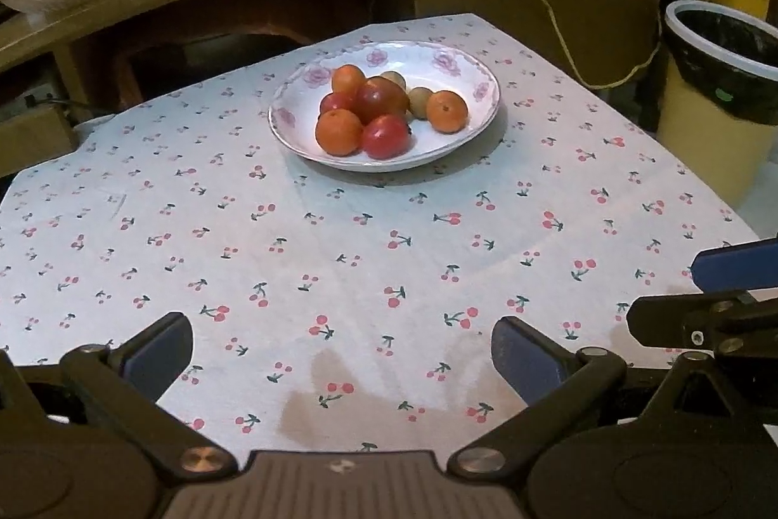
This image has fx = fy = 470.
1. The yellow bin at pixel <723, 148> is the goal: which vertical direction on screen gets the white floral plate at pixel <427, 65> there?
down
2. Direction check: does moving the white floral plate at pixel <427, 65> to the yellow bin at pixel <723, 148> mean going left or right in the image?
right
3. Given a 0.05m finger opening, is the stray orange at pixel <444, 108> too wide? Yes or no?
No
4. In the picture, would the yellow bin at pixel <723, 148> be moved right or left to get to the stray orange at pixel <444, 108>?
left
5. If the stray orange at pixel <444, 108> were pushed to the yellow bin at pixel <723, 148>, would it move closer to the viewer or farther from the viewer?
farther
